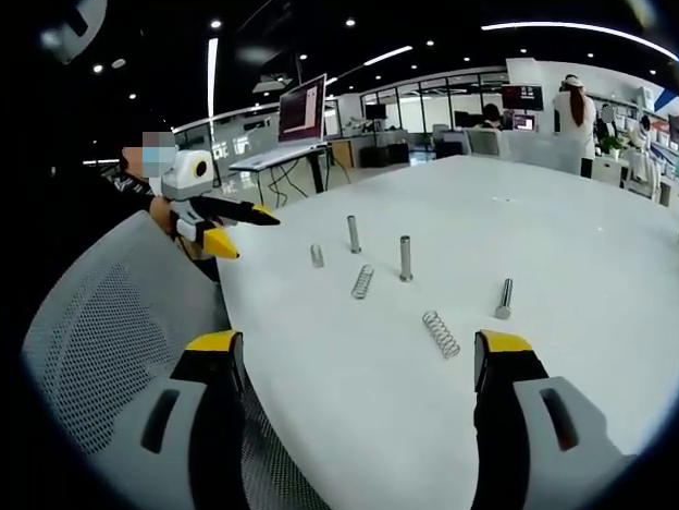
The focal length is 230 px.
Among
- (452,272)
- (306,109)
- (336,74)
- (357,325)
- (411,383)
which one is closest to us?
(411,383)

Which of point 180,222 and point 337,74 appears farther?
point 337,74

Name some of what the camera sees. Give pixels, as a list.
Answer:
- chair (113, 318)

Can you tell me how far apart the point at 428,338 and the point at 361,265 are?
174mm

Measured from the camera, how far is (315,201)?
0.771m

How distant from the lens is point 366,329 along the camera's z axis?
0.237m

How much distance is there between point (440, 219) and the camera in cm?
47.3

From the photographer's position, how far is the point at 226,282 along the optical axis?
1.222 feet

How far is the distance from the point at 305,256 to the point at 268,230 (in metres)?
0.222

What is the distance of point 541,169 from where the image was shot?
79.2 centimetres

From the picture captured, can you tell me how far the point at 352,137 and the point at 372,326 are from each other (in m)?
4.786

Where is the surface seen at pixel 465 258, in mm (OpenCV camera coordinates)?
(193, 8, 319)

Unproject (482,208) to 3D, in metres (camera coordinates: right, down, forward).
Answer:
(0.359, -0.113, 0.491)

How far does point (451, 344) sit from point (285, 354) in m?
0.166

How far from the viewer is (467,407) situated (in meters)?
0.130

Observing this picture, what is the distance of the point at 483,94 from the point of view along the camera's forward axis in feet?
10.094

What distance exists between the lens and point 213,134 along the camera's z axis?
435.5 centimetres

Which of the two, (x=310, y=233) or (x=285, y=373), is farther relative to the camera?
(x=310, y=233)
